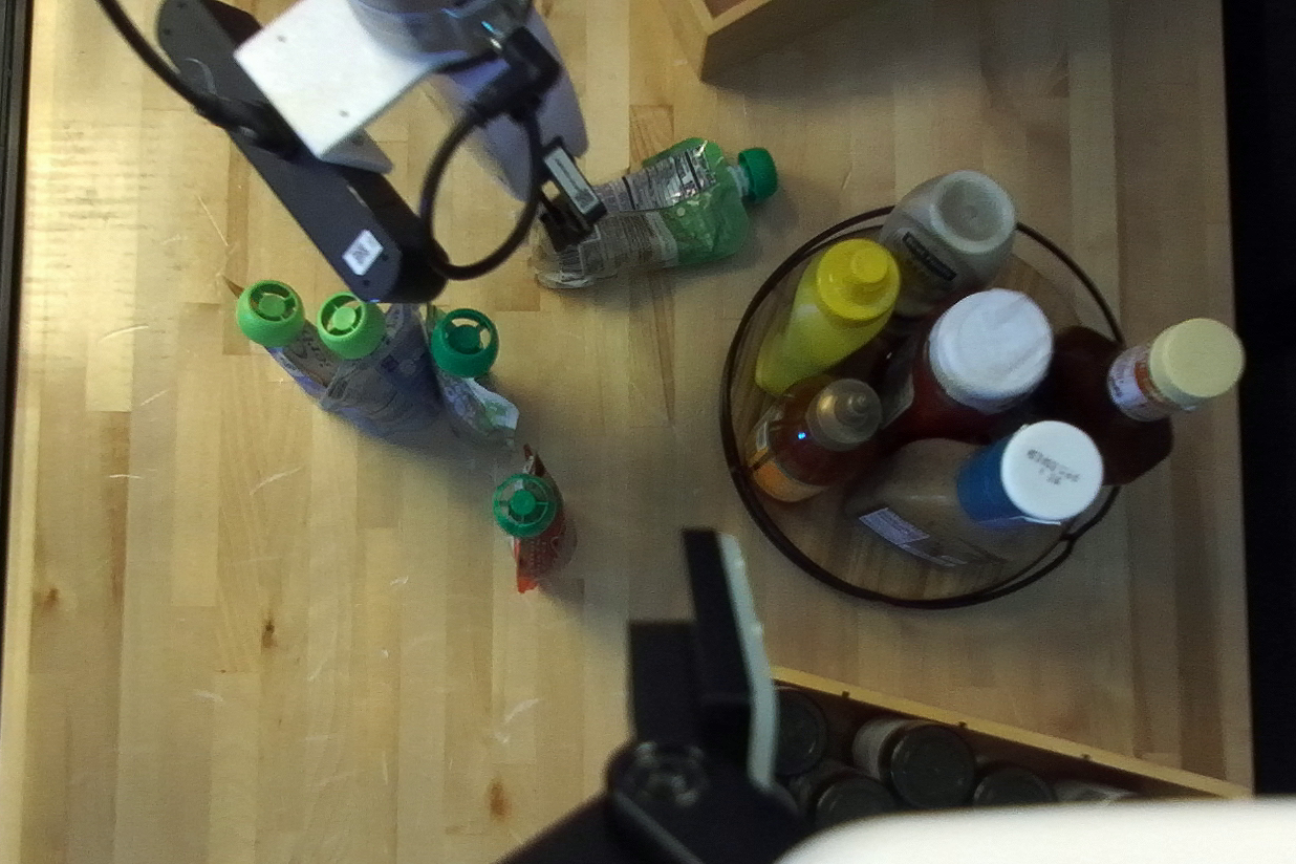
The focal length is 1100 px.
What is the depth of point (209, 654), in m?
0.67
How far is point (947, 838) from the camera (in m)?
0.09
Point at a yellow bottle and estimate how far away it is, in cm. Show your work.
Position in the image: (846, 288)
Edge pixels: (794, 300), (864, 342)
Size in pixels = sqrt((864 - 794)^2 + (342 - 300)^2) = 82 px
Real size: about 4.1 cm
Depth = focal length * real size / size in pixels = 1100 * 4.1 / 82 = 55.0 cm
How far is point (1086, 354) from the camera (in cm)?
53.1
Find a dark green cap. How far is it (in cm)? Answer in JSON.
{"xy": [462, 336], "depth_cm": 53.3}
